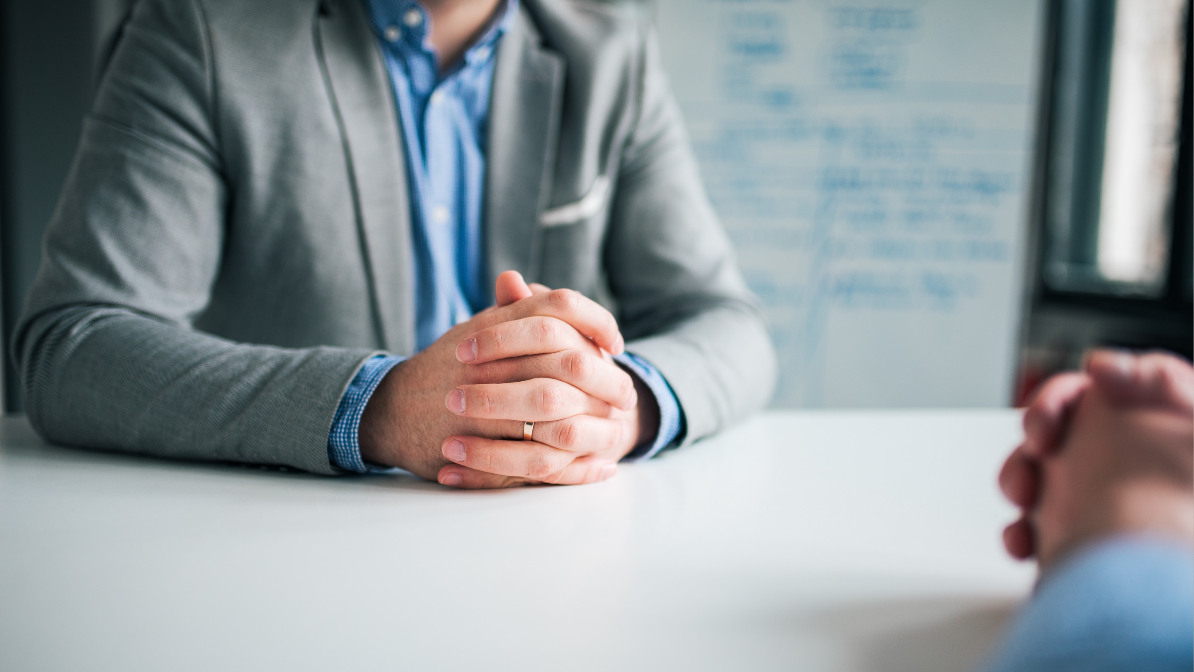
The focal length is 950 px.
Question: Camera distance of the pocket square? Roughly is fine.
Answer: 996 mm

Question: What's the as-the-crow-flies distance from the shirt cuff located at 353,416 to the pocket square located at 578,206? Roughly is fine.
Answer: 435 mm

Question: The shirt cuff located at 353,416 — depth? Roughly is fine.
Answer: 632 mm

